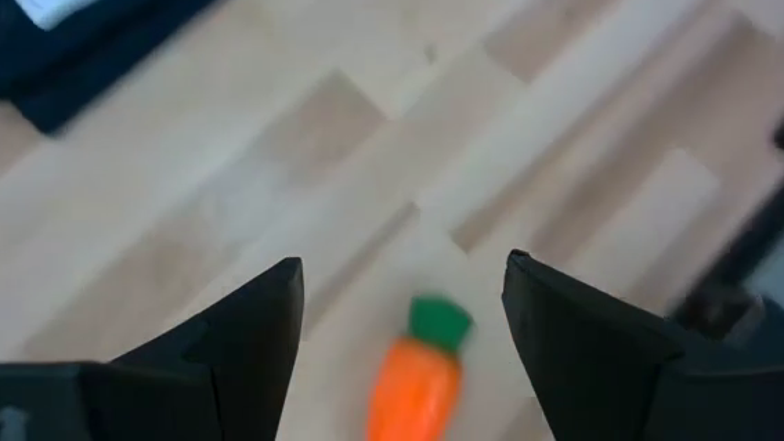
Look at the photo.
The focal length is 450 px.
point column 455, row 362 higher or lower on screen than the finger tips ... lower
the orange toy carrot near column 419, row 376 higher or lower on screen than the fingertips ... lower
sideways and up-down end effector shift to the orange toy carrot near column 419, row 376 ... right: 17 mm, down: 90 mm
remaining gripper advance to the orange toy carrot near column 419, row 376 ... 66 mm
